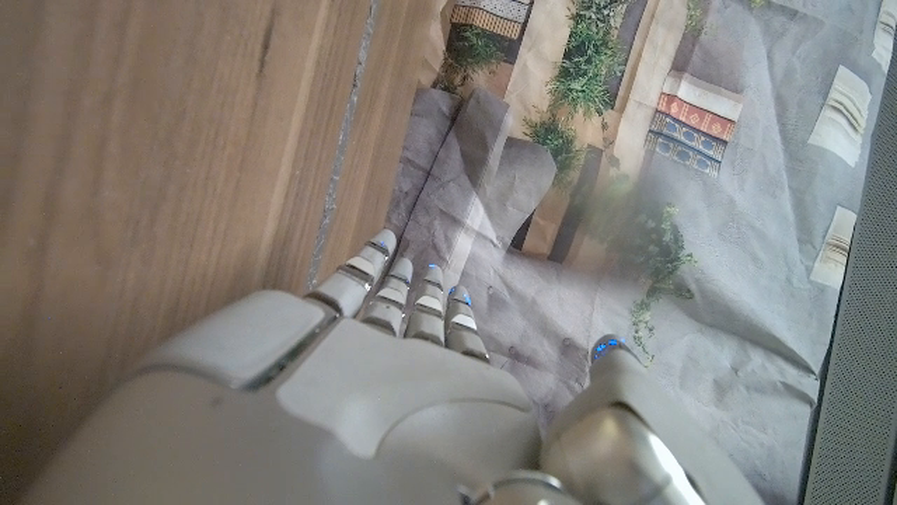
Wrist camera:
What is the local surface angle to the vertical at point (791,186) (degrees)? about 4°
